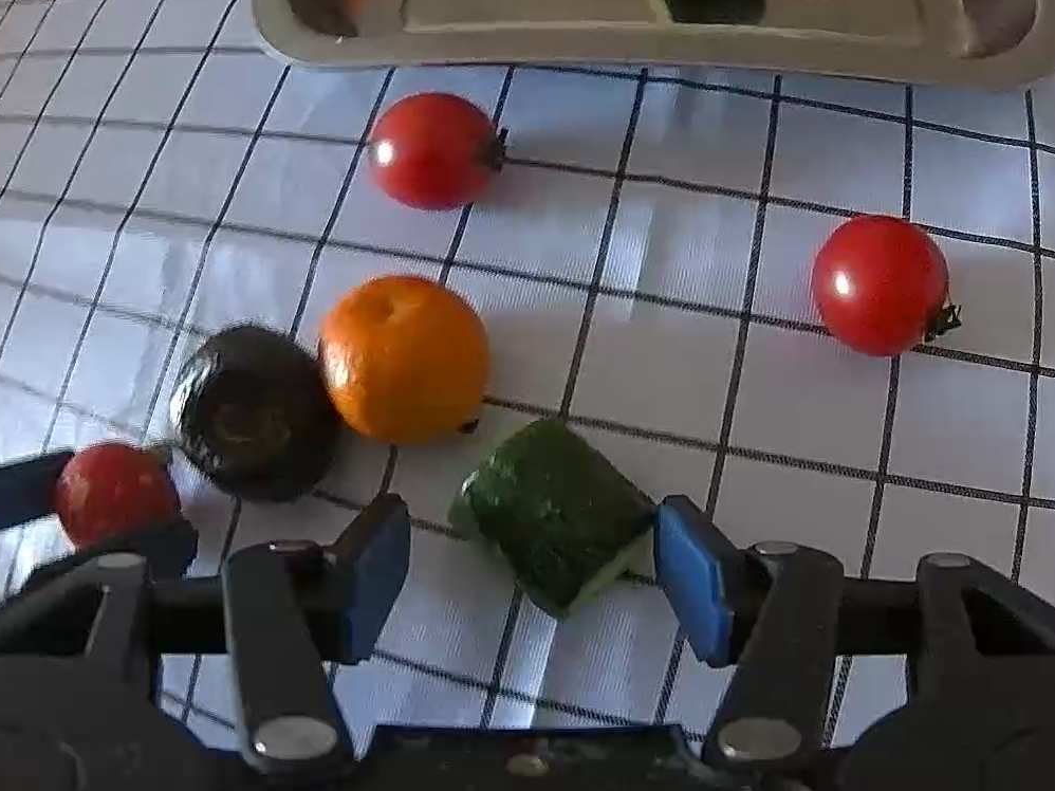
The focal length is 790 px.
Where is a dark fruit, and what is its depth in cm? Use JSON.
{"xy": [257, 425], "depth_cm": 18.7}
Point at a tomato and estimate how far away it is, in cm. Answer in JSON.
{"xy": [880, 272], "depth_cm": 17.1}
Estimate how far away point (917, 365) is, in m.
0.188
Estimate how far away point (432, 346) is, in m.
0.181
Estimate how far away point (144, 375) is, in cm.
22.7
